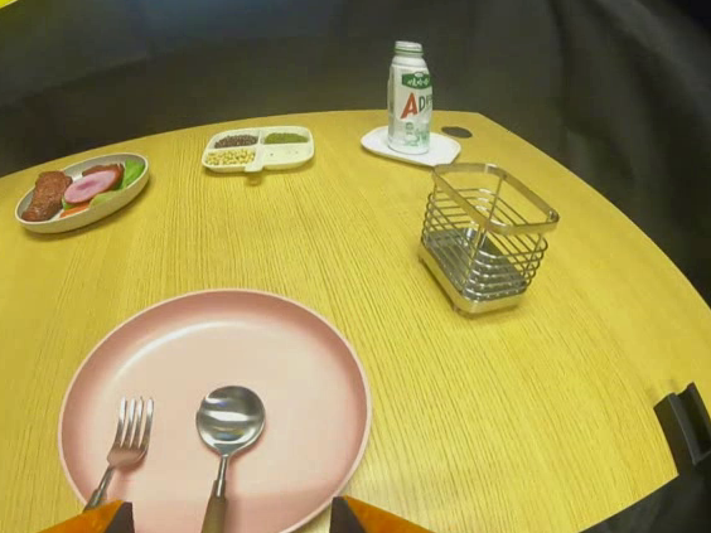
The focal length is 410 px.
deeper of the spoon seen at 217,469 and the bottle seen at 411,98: the bottle
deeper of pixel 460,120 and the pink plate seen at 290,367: pixel 460,120
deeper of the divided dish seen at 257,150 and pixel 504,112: pixel 504,112
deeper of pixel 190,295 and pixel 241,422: pixel 190,295
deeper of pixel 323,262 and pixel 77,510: pixel 323,262
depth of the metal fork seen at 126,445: 21.1 cm
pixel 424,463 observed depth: 23.5 cm
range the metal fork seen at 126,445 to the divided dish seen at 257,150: 50.5 cm
